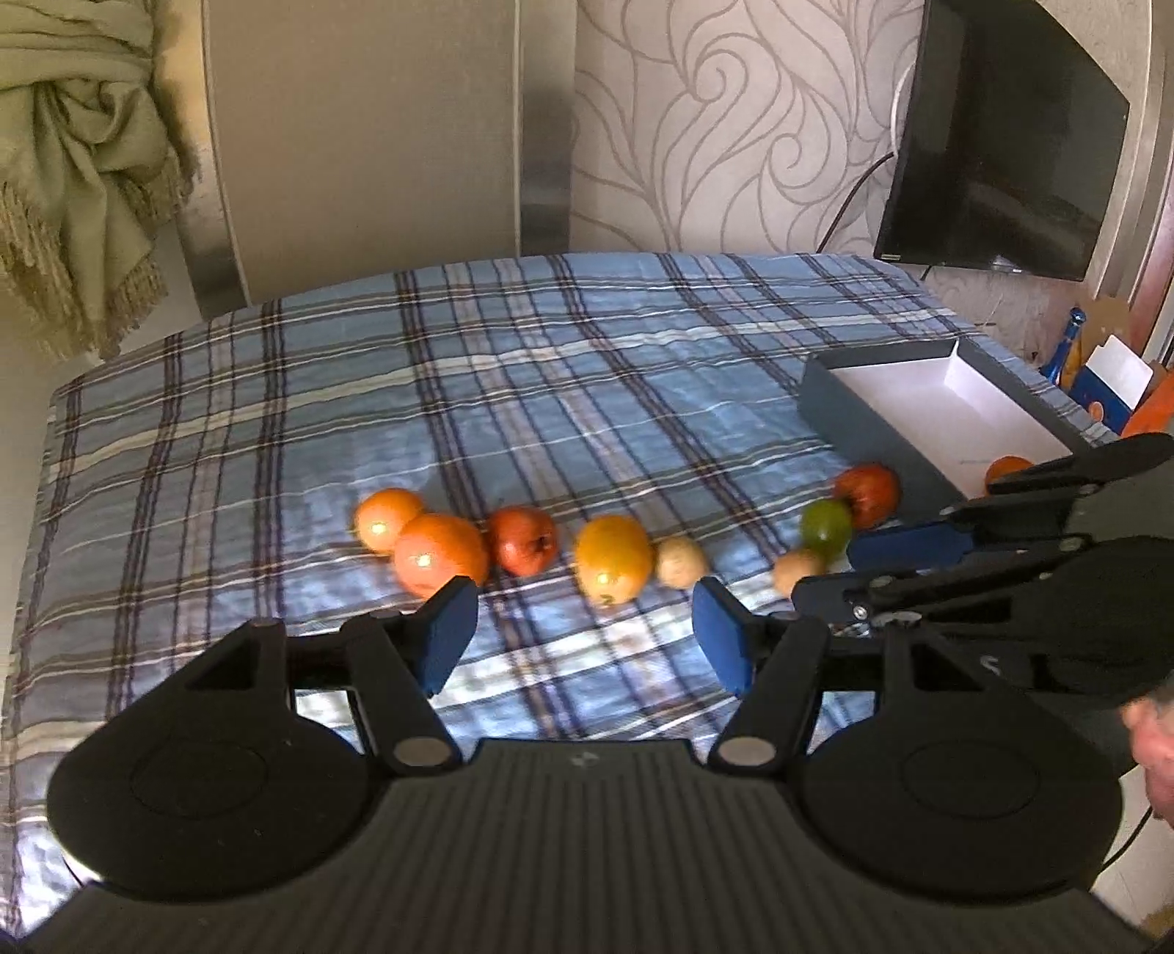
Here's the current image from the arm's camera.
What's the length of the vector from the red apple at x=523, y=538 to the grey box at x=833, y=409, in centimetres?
19.9 centimetres.
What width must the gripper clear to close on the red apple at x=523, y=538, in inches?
1.1 inches.
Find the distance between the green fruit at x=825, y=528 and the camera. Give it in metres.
0.240 metres.
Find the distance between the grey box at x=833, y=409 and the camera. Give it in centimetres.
30.2 centimetres.
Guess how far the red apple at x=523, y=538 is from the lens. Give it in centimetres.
22.3 centimetres.
